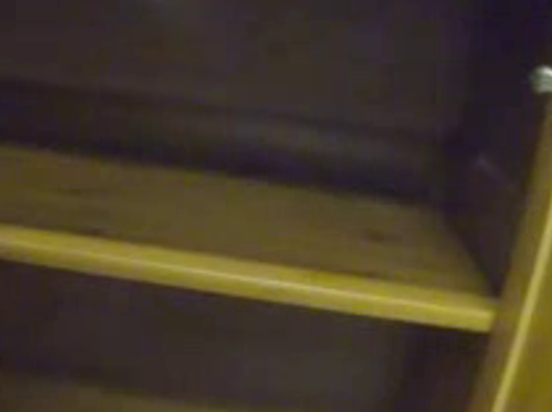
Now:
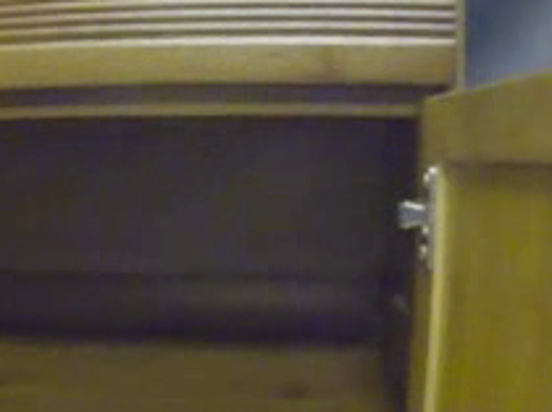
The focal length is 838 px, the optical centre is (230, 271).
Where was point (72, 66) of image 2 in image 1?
out of view
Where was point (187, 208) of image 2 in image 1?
[276, 56]
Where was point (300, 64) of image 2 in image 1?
out of view
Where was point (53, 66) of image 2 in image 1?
out of view
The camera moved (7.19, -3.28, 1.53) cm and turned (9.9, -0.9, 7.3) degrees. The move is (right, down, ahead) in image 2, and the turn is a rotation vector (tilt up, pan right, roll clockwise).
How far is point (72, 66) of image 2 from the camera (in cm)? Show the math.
In image 1: out of view, so can't triangulate
Depth by eye ~ 40.7 cm
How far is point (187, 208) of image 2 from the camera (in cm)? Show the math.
In image 1: (276, 56)
Lens distortion: too large to triangulate
Depth by eye ~ 75.2 cm
